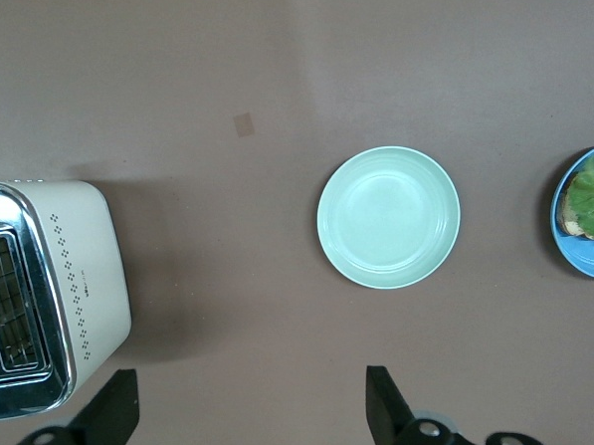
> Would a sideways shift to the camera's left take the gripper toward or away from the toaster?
toward
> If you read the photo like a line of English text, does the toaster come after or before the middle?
before
